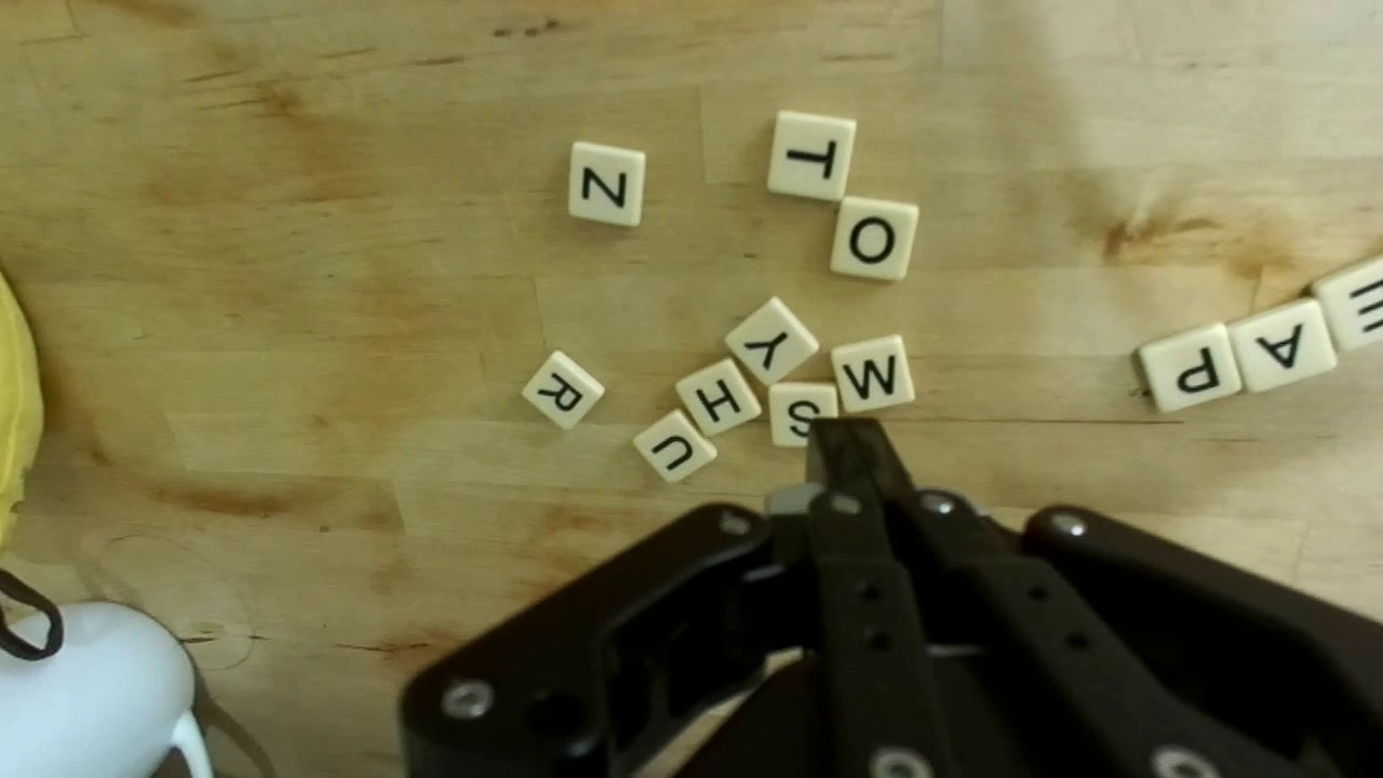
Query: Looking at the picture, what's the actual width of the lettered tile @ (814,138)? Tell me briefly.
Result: 18 millimeters
